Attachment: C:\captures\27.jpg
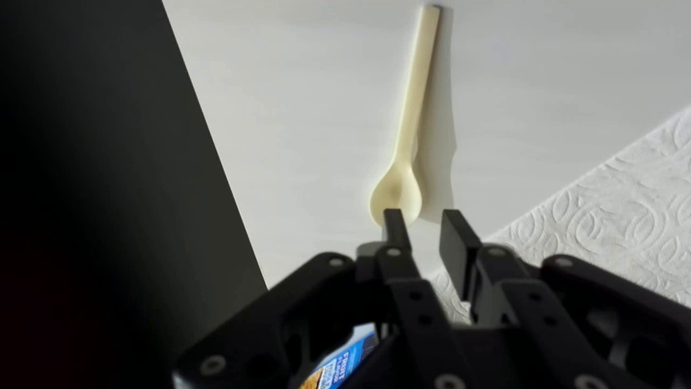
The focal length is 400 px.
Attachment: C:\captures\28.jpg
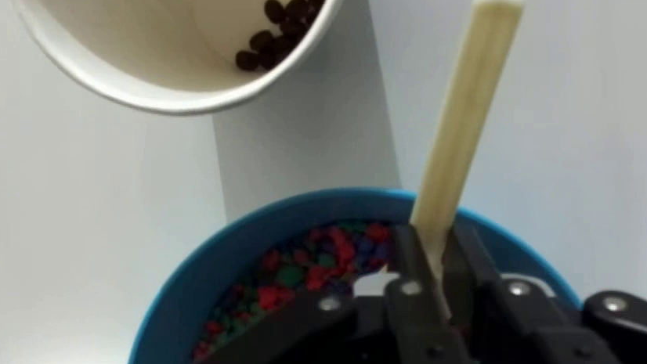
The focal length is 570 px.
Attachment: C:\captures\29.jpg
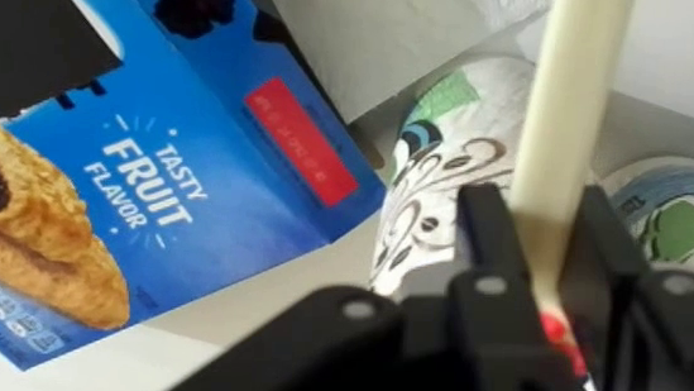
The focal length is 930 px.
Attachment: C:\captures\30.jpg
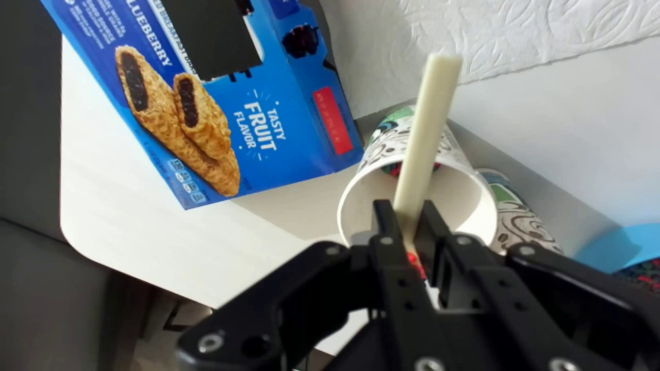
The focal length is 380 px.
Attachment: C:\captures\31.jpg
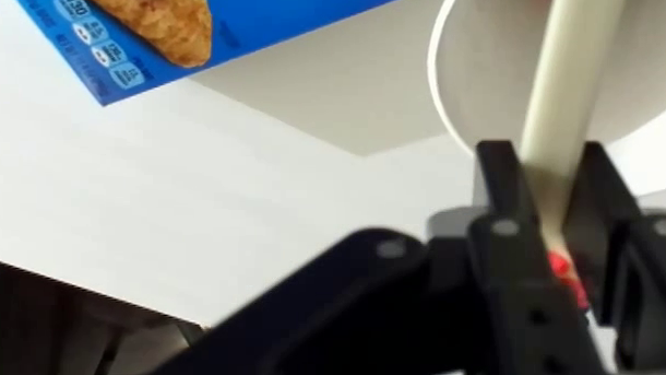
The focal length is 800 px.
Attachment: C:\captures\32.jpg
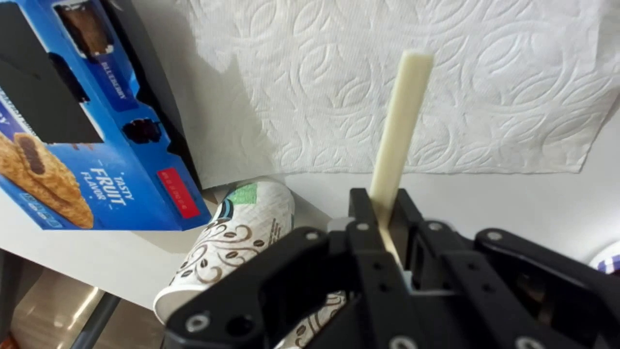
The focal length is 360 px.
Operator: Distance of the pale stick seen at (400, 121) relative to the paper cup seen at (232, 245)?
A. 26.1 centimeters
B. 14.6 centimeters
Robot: B. 14.6 centimeters
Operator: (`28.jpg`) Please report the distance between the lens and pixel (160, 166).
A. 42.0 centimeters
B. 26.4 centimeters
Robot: B. 26.4 centimeters
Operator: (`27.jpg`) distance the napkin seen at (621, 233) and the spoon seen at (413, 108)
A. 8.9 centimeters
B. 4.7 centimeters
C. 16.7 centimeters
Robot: C. 16.7 centimeters
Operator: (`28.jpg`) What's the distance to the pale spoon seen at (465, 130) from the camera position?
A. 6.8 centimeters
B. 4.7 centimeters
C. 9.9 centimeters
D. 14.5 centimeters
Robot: D. 14.5 centimeters
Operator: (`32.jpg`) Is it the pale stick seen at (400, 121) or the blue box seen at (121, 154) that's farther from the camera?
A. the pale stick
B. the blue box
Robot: B. the blue box
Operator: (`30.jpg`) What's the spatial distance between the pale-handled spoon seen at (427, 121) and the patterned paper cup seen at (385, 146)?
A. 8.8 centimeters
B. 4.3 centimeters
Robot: A. 8.8 centimeters
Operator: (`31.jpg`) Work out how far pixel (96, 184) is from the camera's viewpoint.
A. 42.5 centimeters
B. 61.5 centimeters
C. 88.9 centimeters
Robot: A. 42.5 centimeters
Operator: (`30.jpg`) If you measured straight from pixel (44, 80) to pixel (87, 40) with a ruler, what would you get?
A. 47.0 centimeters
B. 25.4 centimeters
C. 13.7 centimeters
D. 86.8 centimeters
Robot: A. 47.0 centimeters
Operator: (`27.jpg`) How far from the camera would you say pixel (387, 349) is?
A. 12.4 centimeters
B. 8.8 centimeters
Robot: B. 8.8 centimeters
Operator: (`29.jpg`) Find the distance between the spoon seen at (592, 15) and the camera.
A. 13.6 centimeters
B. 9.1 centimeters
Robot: A. 13.6 centimeters
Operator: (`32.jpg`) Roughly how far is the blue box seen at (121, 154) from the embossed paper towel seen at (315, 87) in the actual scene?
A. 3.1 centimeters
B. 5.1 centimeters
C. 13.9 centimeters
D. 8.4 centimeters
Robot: C. 13.9 centimeters
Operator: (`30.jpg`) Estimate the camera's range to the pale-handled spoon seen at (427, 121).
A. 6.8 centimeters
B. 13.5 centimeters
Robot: B. 13.5 centimeters
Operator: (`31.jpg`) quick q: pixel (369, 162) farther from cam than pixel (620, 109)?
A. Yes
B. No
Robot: A. Yes
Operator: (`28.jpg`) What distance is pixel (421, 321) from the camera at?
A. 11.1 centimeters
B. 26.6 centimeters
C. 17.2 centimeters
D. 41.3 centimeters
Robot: A. 11.1 centimeters
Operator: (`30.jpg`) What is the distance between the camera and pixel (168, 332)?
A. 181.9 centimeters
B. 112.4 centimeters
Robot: A. 181.9 centimeters
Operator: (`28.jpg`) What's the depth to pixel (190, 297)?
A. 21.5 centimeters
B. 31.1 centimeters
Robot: A. 21.5 centimeters
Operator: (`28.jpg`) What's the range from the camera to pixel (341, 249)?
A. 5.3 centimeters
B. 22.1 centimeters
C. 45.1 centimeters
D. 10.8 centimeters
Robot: B. 22.1 centimeters
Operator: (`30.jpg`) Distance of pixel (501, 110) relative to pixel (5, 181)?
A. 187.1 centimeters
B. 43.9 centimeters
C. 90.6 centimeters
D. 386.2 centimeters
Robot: C. 90.6 centimeters
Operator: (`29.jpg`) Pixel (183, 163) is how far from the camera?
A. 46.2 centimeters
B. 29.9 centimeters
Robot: B. 29.9 centimeters
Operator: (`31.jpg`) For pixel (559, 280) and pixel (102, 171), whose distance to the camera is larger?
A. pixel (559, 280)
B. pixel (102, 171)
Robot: B. pixel (102, 171)
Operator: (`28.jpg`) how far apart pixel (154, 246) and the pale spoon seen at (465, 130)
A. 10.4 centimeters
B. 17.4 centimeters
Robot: B. 17.4 centimeters
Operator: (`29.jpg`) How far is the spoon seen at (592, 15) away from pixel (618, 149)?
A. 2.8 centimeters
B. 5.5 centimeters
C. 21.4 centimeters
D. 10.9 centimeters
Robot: C. 21.4 centimeters
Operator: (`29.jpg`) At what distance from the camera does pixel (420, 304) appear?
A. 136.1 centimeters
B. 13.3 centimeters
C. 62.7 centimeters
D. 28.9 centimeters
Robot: B. 13.3 centimeters
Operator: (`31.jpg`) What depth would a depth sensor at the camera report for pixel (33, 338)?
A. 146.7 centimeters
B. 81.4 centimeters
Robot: A. 146.7 centimeters
